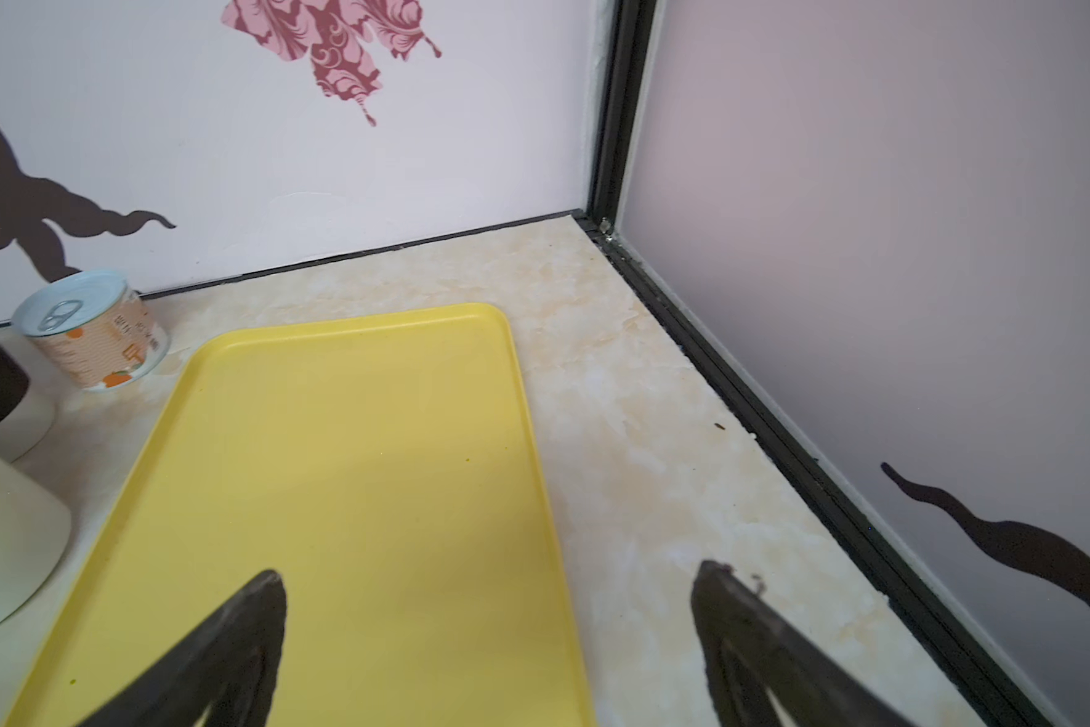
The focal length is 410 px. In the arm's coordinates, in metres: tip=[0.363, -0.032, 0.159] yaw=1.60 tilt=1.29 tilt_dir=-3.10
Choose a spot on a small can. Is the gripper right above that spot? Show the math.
Small can: at (95, 339)
Going straight down, the gripper lands at: (503, 708)
Error right in the image: about -0.303 m
Error up in the image: about 0.207 m
Image right, in the arm's axes = (cos(yaw), sin(yaw)) = (cos(1.60), sin(1.60)) = (-0.029, 1.000)
Image up, in the arm's axes = (-sin(yaw), cos(yaw)) = (-1.000, -0.029)
Move = error right * image right + error up * image up = -0.303 * (-0.029, 1.000) + 0.207 * (-1.000, -0.029) = (-0.198, -0.309) m
New position = tip + move = (0.363, -0.032) + (-0.198, -0.309) = (0.165, -0.341) m
Length of the move = sqrt((-0.198)^2 + (-0.309)^2) = 0.367 m
Lined up (within 0.02 m)? 0.367 >= 0.02, so no
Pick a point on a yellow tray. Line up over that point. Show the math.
Yellow tray: at (361, 479)
Going straight down, the gripper lands at: (503, 708)
Error right in the image: about -0.090 m
Error up in the image: about 0.114 m
Image right, in the arm's axes = (cos(yaw), sin(yaw)) = (cos(1.60), sin(1.60)) = (-0.029, 1.000)
Image up, in the arm's axes = (-sin(yaw), cos(yaw)) = (-1.000, -0.029)
Move = error right * image right + error up * image up = -0.090 * (-0.029, 1.000) + 0.114 * (-1.000, -0.029) = (-0.111, -0.093) m
New position = tip + move = (0.363, -0.032) + (-0.111, -0.093) = (0.252, -0.125) m
Length of the move = sqrt((-0.111)^2 + (-0.093)^2) = 0.145 m
Lined up before the move (within 0.02 m)? 0.145 >= 0.02, so no
